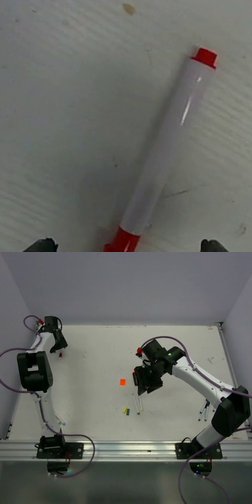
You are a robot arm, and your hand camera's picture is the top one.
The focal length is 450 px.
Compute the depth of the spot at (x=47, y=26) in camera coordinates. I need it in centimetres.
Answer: 17.1 cm.
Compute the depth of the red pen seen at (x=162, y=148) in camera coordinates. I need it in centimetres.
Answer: 17.4 cm.
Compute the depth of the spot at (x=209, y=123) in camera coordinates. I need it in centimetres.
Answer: 17.3 cm.
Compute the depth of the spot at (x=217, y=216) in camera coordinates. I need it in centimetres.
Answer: 17.6 cm.
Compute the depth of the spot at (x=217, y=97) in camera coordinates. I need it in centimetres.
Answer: 17.2 cm.
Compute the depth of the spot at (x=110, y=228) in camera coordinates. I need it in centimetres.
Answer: 17.9 cm.
